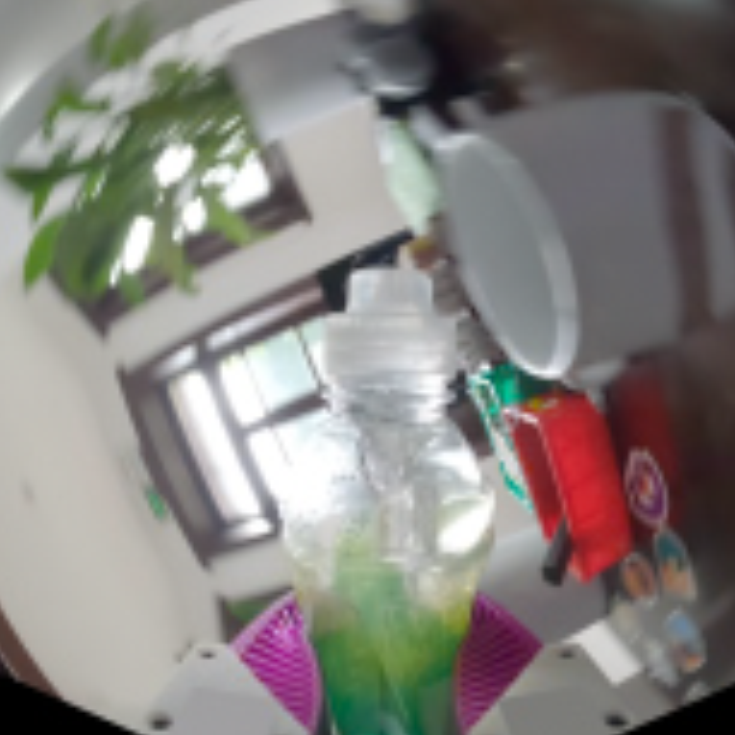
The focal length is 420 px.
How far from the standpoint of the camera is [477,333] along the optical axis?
0.357m

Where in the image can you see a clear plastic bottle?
[401, 482]

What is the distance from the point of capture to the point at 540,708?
5.8 cm

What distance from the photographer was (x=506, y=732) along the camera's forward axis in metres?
0.053

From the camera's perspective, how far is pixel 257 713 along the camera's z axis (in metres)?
0.060

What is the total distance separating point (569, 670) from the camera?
0.070m

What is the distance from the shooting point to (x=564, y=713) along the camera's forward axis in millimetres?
55
